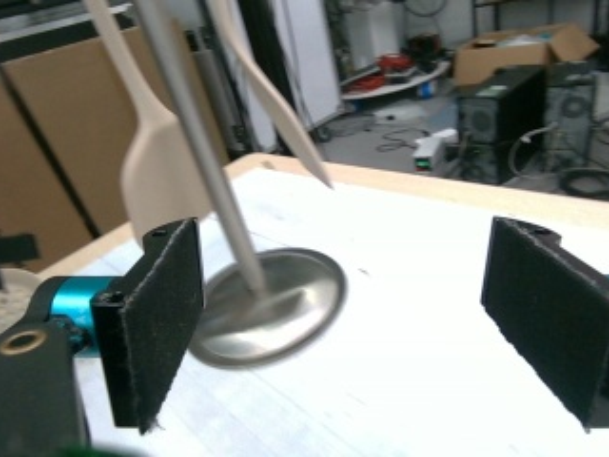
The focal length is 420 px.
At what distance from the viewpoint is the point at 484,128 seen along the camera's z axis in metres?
1.54

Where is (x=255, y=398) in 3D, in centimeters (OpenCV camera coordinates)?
(-3.3, 11.5, 27.7)

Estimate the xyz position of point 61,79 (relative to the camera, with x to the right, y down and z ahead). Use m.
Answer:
(-0.966, -0.595, 1.627)

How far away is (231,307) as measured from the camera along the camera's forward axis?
350mm

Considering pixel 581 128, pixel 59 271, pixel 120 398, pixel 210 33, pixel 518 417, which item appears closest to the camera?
pixel 120 398

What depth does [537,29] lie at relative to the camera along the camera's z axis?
246.4 cm

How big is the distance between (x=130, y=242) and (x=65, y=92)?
4.783 feet

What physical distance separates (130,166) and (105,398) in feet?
0.58

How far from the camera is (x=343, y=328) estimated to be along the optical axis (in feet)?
1.02

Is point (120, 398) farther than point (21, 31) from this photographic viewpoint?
No

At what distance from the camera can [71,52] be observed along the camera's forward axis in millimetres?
1625

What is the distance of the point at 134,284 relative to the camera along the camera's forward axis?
0.07 metres

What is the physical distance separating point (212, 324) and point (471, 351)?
0.20 m

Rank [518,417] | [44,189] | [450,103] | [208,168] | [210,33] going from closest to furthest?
[518,417] → [208,168] → [44,189] → [210,33] → [450,103]

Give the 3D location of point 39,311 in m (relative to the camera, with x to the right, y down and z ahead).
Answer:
(-0.047, 0.015, 0.072)

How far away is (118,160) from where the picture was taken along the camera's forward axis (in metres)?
1.86

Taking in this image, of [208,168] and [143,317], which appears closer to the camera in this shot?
[143,317]

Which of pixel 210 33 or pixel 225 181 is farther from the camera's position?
pixel 210 33

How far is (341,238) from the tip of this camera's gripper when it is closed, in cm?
30.4

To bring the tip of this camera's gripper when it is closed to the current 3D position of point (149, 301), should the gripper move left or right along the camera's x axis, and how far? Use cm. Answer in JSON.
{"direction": "left", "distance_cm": 3.6}

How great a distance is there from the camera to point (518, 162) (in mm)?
1640

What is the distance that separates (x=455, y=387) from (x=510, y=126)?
1534 millimetres

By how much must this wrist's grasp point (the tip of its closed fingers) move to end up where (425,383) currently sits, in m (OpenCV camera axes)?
(0.067, 0.090, 0.144)

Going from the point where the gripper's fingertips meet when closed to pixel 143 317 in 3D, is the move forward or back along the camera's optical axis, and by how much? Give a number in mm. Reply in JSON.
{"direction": "back", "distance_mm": 40}

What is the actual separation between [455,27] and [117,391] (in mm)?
3567

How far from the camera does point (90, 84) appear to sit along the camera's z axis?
169.1cm

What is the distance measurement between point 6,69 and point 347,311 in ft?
5.85
